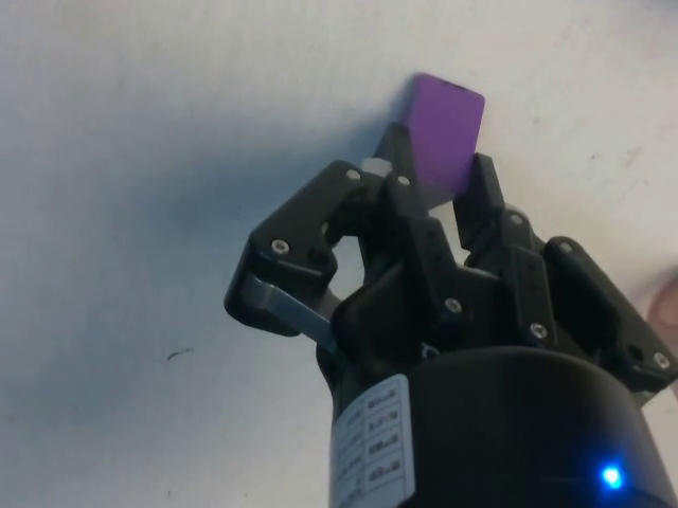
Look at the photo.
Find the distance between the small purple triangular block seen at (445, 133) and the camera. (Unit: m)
0.254 m
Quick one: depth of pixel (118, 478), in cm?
39.4 cm
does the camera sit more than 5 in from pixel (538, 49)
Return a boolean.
True
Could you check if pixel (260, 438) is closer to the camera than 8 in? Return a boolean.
False
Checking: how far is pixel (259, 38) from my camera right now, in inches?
9.4 in
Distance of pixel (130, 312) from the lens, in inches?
12.4 in
